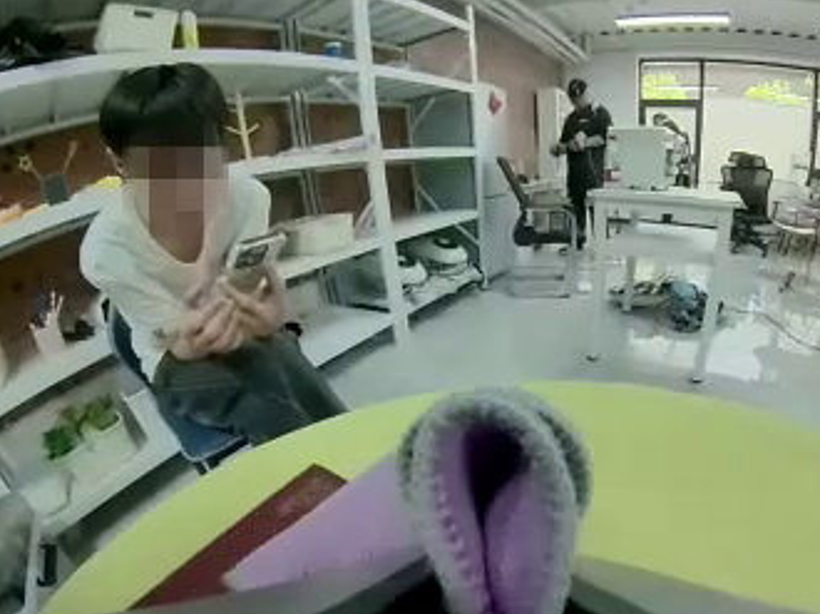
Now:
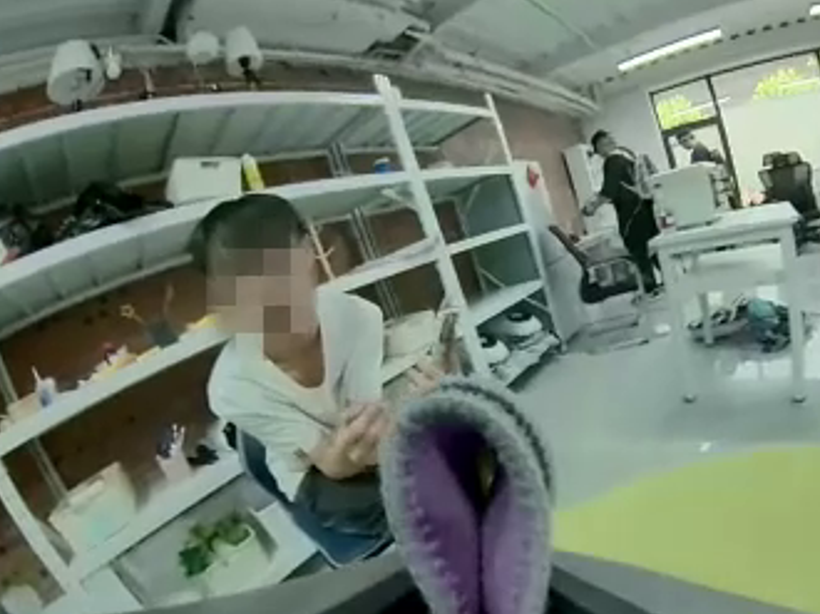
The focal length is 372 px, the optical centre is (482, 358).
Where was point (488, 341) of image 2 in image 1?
[406, 261]
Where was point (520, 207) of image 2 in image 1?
[473, 131]
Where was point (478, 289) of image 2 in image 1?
[410, 205]
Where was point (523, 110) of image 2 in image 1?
[506, 37]
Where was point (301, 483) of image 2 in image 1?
[159, 364]
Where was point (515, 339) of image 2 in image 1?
[437, 265]
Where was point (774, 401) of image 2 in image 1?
[672, 378]
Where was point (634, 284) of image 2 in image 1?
[568, 236]
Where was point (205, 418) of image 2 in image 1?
[86, 291]
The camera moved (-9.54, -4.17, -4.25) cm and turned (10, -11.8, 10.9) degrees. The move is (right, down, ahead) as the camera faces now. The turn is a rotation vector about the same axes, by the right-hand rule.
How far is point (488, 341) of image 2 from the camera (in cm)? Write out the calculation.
In image 1: (406, 261)
Lens distortion: small
With the camera's turn undone = (406, 261) rotated by (-10, 11.8, -10.9) degrees = (474, 337)
Parallax in x = 474 − 488 = -14 px
Pixels from centre = 474 − 482 = -8 px
Depth = (focal length × move right − pixels from centre × move ahead) ÷ parallax = (372 × (-9.54) − (-8) × (-4.25)) ÷ (-14) = (-3548.88 − 34) ÷ (-14) = -3582.88 ÷ (-14) = 255.9 cm
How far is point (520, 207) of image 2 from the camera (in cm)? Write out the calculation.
In image 1: (473, 131)
Lens distortion: too large to triangulate
Estimated depth ≈ 273.3 cm
